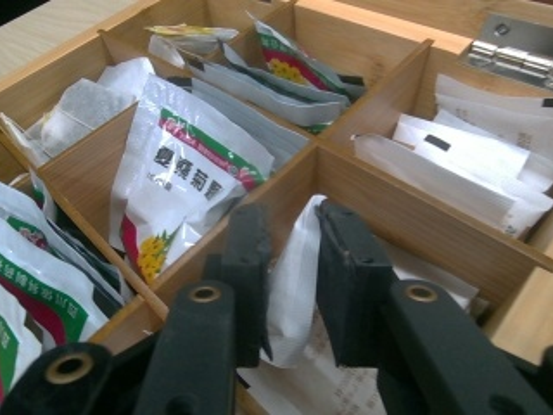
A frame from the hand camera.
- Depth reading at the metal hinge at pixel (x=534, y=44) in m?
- 0.138 m
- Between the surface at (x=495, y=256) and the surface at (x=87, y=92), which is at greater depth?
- the surface at (x=87, y=92)
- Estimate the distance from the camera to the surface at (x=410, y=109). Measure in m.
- 0.166 m
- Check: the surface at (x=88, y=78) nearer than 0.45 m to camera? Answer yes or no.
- yes
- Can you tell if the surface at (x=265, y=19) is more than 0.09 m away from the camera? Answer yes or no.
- yes
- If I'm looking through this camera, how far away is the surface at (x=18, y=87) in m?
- 0.167 m
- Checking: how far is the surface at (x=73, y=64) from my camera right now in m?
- 0.180 m
